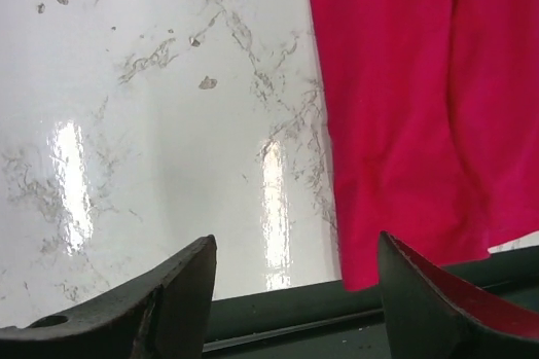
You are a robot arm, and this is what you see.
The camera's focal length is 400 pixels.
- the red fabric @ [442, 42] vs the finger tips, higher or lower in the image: Higher.
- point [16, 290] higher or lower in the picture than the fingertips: Lower.
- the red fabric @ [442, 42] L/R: Right.
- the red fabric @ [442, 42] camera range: 11.3 inches.
